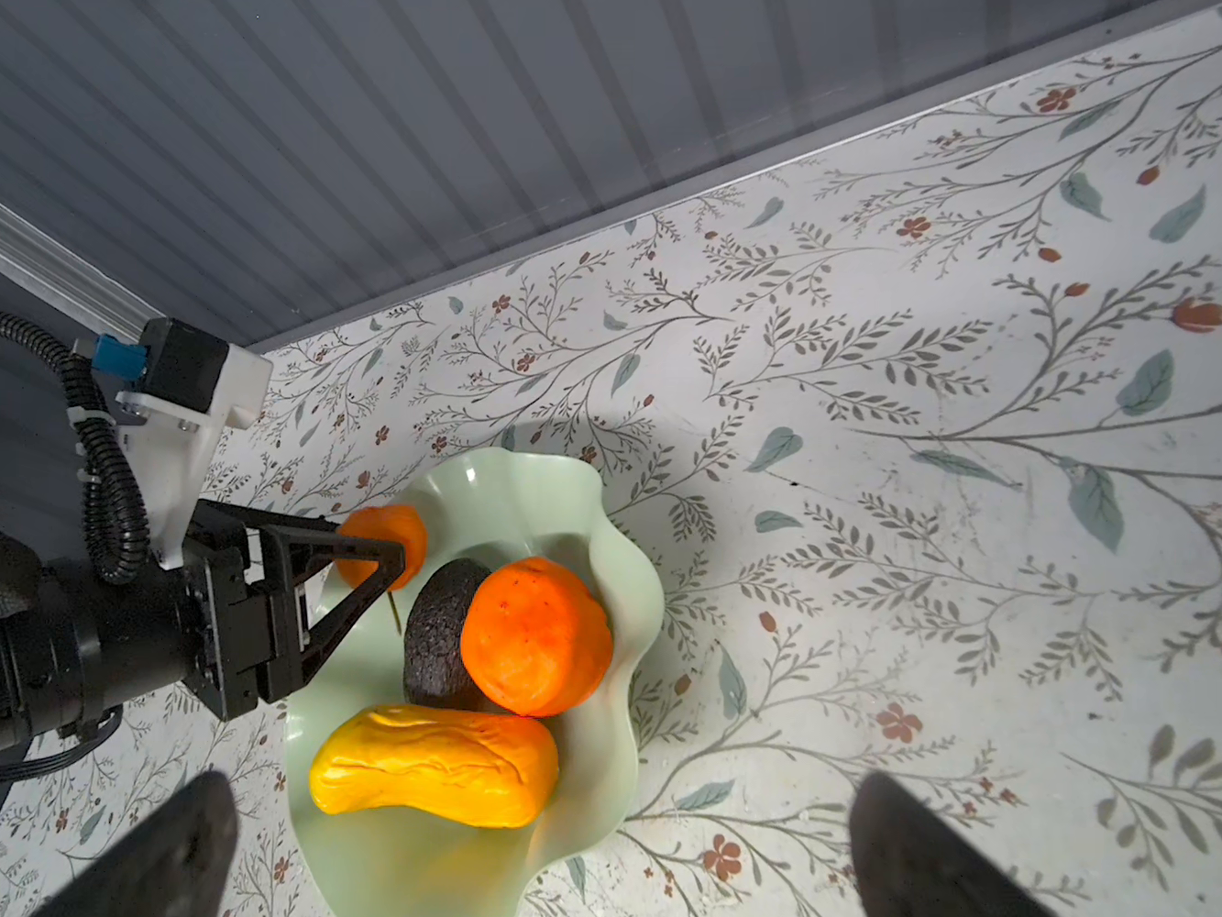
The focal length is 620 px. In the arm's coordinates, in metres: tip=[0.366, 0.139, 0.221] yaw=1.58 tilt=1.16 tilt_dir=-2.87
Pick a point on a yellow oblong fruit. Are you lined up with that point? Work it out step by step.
Yellow oblong fruit: pixel (434, 767)
Going straight down, the gripper lands at: (814, 879)
Error right in the image ≈ -0.148 m
Error up in the image ≈ 0.044 m
Image right, in the arm's axes = (cos(yaw), sin(yaw)) = (cos(1.58), sin(1.58)) = (-0.009, 1.000)
Image up, in the arm's axes = (-sin(yaw), cos(yaw)) = (-1.000, -0.009)
Move = error right × image right + error up × image up = -0.148 × (-0.009, 1.000) + 0.044 × (-1.000, -0.009) = (-0.043, -0.148) m
Goal = tip + move = (0.366, 0.139) + (-0.043, -0.148) = (0.323, -0.009) m
Length of the move = √((-0.043)² + (-0.148)²) = 0.154 m
Lined up (within 0.02 m)? 0.154 ≥ 0.02, so no
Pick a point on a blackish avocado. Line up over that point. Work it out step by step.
Blackish avocado: pixel (445, 634)
Going straight down, the gripper lands at: (814, 879)
Error right in the image ≈ -0.155 m
Error up in the image ≈ 0.108 m
Image right, in the arm's axes = (cos(yaw), sin(yaw)) = (cos(1.58), sin(1.58)) = (-0.009, 1.000)
Image up, in the arm's axes = (-sin(yaw), cos(yaw)) = (-1.000, -0.009)
Move = error right × image right + error up × image up = -0.155 × (-0.009, 1.000) + 0.108 × (-1.000, -0.009) = (-0.107, -0.156) m
Goal = tip + move = (0.366, 0.139) + (-0.107, -0.156) = (0.259, -0.017) m
Length of the move = √((-0.107)² + (-0.156)²) = 0.189 m
Lined up before moving (within 0.02 m)? 0.189 ≥ 0.02, so no
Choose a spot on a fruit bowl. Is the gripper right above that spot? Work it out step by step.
Fruit bowl: pixel (505, 511)
Going straight down, the gripper lands at: (814, 879)
Error right in the image ≈ -0.123 m
Error up in the image ≈ 0.175 m
Image right, in the arm's axes = (cos(yaw), sin(yaw)) = (cos(1.58), sin(1.58)) = (-0.009, 1.000)
Image up, in the arm's axes = (-sin(yaw), cos(yaw)) = (-1.000, -0.009)
Move = error right × image right + error up × image up = -0.123 × (-0.009, 1.000) + 0.175 × (-1.000, -0.009) = (-0.174, -0.125) m
Goal = tip + move = (0.366, 0.139) + (-0.174, -0.125) = (0.192, 0.014) m
Length of the move = √((-0.174)² + (-0.125)²) = 0.214 m
Lined up (within 0.02 m)? 0.214 ≥ 0.02, so no
